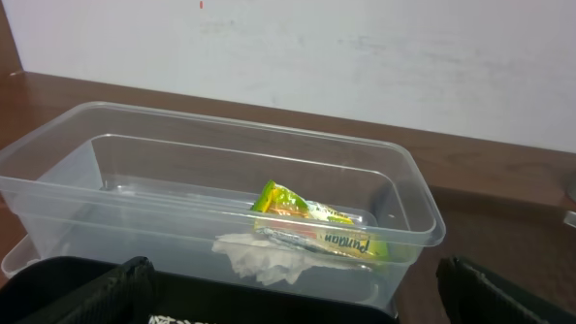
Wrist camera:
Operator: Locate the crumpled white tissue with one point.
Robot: column 264, row 257
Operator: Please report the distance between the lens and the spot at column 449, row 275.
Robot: 9 centimetres
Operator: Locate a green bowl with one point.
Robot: Not in this picture
